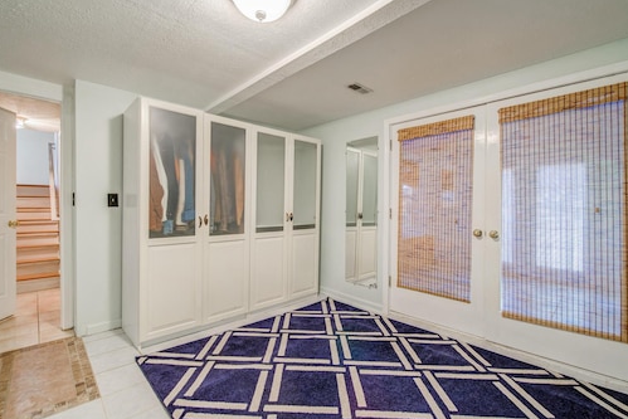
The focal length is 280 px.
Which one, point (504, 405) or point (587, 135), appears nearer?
point (504, 405)

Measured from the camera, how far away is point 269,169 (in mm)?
3231

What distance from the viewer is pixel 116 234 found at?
2.73 meters

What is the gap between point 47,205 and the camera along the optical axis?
15.4ft

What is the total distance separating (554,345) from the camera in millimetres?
2140

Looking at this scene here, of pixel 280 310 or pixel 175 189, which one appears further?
pixel 280 310

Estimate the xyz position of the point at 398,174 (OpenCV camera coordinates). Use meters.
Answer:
(0.92, -0.39, 3.07)

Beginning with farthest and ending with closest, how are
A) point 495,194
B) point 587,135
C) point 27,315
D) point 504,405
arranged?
point 27,315 > point 495,194 > point 587,135 > point 504,405

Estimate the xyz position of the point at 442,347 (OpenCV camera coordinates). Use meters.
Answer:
(1.09, 1.17, 2.40)

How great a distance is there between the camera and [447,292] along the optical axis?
2698 mm

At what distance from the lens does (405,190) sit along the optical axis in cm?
302

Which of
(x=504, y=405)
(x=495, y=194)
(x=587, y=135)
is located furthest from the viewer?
(x=495, y=194)

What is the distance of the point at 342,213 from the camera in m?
3.60

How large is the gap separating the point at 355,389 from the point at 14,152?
13.5 ft

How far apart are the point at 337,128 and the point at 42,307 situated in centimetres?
410

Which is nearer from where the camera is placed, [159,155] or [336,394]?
[336,394]

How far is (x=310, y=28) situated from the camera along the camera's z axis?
178cm

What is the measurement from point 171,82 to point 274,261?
6.82 feet

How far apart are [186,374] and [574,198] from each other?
307 centimetres

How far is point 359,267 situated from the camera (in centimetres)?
350

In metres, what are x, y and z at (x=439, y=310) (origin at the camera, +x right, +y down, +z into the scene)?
(1.22, 0.97, 2.75)

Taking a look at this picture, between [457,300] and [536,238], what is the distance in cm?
85

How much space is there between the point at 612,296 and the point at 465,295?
3.10 ft
